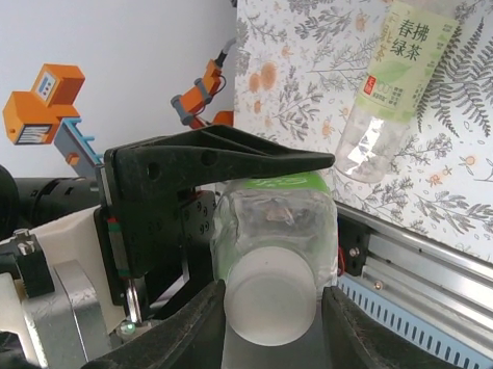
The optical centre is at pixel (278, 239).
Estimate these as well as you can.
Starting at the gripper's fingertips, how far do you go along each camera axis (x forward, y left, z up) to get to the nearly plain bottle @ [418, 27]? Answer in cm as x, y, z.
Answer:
(20.5, -12.4, 20.4)
